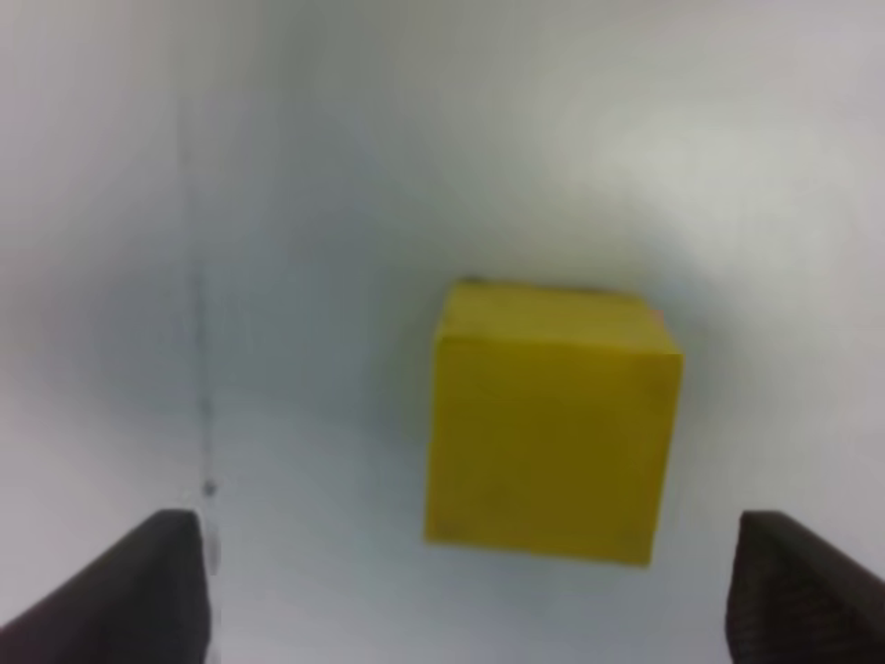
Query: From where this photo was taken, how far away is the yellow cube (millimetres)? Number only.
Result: 152
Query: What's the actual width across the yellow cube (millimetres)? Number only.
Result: 43
